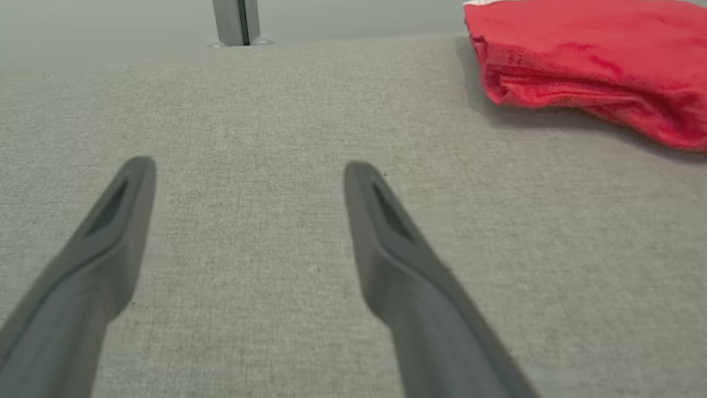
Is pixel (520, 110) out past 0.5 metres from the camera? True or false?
false
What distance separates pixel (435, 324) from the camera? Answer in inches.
3.0 inches
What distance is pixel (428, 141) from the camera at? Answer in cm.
27.7 centimetres
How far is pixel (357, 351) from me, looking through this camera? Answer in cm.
18.3 centimetres
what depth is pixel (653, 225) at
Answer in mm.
236 millimetres
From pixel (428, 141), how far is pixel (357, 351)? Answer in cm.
13.4 centimetres
